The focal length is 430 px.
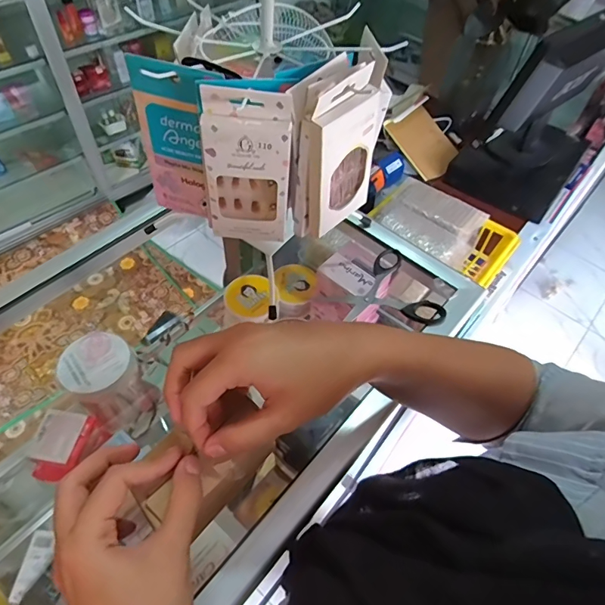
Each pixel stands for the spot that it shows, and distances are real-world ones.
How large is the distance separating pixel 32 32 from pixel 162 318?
1014 millimetres

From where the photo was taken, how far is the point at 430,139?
41.16 inches

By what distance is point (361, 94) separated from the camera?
325mm

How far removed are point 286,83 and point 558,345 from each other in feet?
5.667

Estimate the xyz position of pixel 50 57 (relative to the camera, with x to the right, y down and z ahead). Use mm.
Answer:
(-841, -818, 1447)

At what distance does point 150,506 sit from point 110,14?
185.2cm

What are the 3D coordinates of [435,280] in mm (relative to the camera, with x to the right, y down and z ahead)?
(157, -25, 513)

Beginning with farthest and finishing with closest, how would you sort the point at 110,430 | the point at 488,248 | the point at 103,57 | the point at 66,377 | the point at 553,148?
1. the point at 103,57
2. the point at 553,148
3. the point at 488,248
4. the point at 110,430
5. the point at 66,377

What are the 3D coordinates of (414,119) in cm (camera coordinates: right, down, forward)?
(26.9, -43.7, 104.0)

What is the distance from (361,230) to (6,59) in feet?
5.034

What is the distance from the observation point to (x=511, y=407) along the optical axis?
0.371 meters

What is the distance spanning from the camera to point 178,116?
35.3 cm

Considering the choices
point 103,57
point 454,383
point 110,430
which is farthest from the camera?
point 103,57

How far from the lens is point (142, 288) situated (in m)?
1.733

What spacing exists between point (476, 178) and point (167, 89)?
81.1cm

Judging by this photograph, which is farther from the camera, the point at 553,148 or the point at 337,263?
the point at 553,148

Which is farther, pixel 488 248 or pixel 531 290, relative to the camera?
pixel 531 290

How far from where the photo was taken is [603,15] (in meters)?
0.777

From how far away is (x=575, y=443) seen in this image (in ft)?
0.880

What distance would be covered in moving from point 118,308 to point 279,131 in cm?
148.8

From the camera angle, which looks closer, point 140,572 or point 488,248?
point 140,572

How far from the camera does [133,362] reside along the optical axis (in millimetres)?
567

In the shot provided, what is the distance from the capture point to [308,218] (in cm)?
40.3
